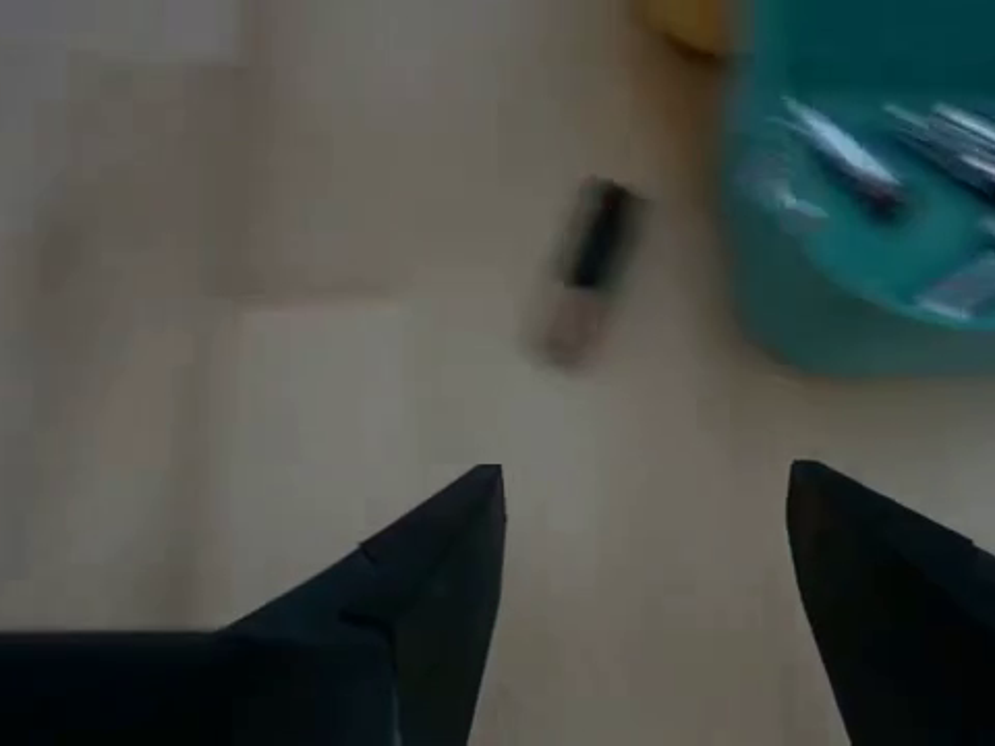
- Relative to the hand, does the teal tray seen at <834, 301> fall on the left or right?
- Relative to my fingers, the teal tray seen at <834, 301> is on my right.
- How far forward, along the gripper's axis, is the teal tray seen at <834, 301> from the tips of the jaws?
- Depth-wise, along the approach, the teal tray seen at <834, 301> lies in front of the fingers by 3.2 centimetres.
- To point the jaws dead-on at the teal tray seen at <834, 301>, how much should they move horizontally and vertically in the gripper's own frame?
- Aligning the claw with the teal tray seen at <834, 301> in the end effector's frame takes 4.0 centimetres right and 2.4 centimetres up.
